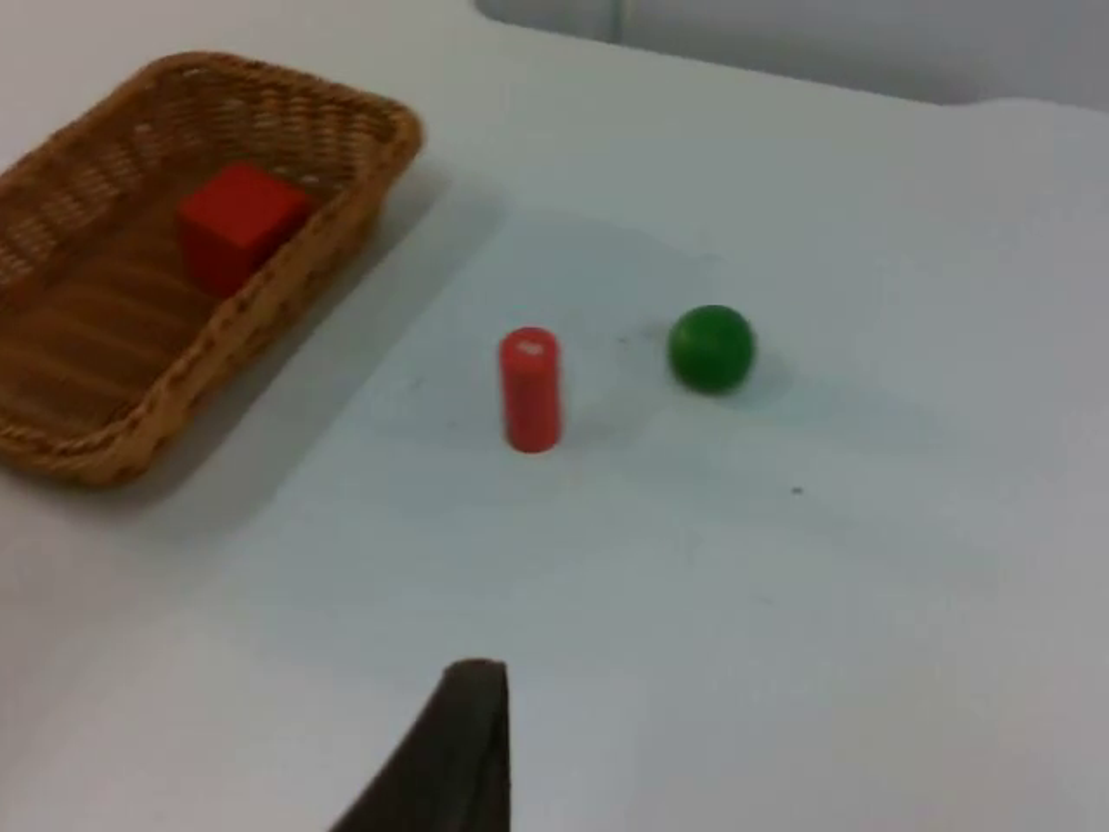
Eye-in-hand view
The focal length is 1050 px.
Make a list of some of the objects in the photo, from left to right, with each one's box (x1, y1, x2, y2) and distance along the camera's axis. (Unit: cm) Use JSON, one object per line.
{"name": "brown wicker basket", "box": [0, 54, 421, 485], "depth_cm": 56.5}
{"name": "red cube", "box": [177, 163, 312, 298], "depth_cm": 54.9}
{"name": "red cylinder", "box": [499, 328, 561, 452], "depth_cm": 48.0}
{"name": "green ball", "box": [669, 305, 756, 393], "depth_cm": 52.1}

